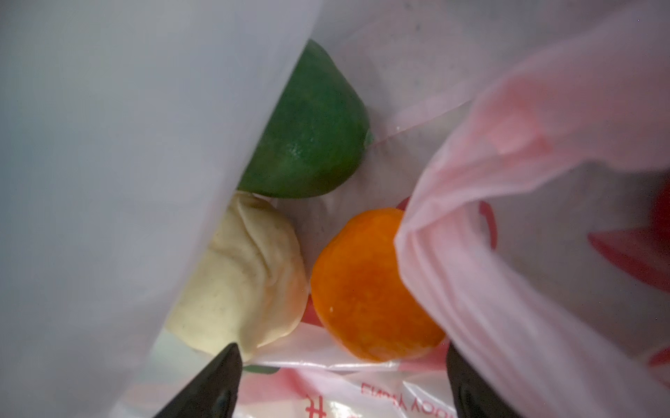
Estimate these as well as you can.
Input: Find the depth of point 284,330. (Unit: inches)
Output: The estimated depth of point 284,330 from the camera is 4.8 inches.
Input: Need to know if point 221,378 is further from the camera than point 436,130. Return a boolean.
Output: False
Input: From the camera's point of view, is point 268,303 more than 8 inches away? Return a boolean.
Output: False
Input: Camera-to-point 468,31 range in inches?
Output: Along the camera's viewing axis, point 468,31 is 4.0 inches out.
